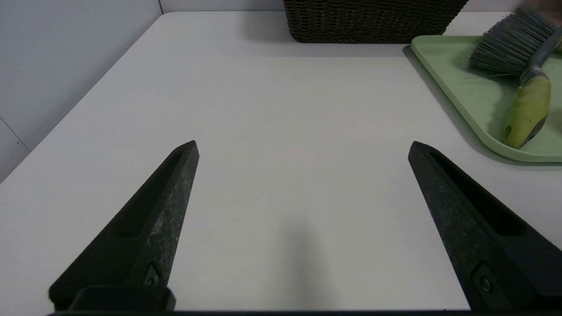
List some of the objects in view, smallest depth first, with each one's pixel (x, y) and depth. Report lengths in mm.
light green tray: [484, 103]; 312 mm
green brush: [518, 45]; 337 mm
dark brown wicker basket: [309, 21]; 410 mm

